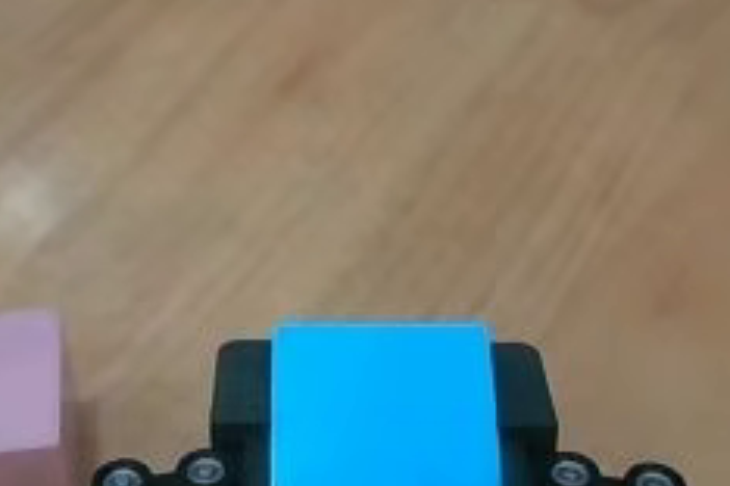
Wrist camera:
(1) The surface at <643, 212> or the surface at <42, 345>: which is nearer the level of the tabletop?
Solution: the surface at <643, 212>
